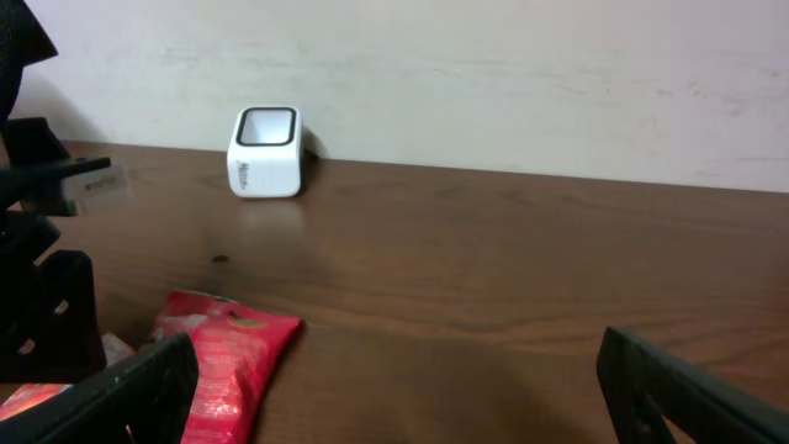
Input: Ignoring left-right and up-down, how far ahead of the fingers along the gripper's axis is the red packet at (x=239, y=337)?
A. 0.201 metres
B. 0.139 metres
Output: B
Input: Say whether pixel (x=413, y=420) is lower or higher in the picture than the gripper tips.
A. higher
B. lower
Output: B
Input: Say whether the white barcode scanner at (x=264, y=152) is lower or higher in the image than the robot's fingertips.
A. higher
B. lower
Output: A
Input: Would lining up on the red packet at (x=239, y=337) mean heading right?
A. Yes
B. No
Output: B
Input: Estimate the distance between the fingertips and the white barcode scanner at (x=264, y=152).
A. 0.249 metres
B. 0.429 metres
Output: B
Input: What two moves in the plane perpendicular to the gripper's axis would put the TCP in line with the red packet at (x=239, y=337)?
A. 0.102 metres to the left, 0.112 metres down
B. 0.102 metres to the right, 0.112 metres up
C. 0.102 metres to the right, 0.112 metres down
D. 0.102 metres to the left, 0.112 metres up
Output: A
